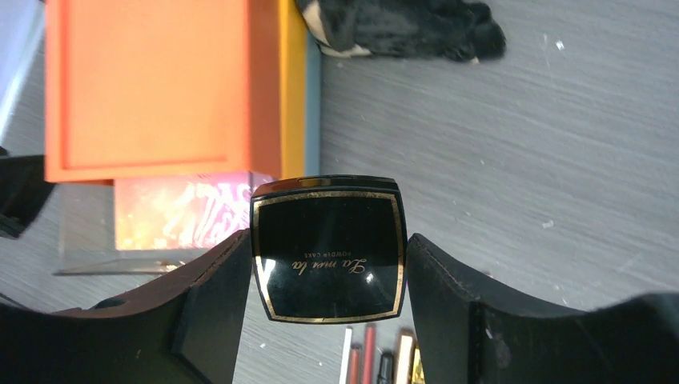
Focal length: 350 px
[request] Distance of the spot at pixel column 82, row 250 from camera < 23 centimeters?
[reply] no
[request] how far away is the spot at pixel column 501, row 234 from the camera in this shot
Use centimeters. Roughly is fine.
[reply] roughly 41 centimeters
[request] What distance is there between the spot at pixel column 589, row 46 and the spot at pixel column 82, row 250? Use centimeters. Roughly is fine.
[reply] roughly 72 centimeters
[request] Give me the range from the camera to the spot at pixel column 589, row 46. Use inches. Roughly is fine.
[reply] roughly 16 inches
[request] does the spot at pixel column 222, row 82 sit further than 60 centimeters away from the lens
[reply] no
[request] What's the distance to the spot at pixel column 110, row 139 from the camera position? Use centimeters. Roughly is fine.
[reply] roughly 25 centimeters
